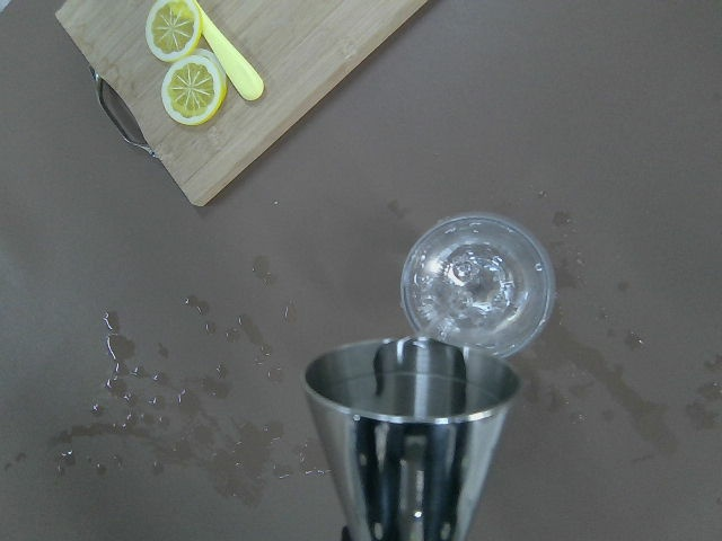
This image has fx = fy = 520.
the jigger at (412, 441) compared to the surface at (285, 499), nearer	the jigger at (412, 441)
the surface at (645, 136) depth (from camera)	384 millimetres
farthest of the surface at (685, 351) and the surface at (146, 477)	the surface at (146, 477)
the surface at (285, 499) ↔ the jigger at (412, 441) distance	302 millimetres
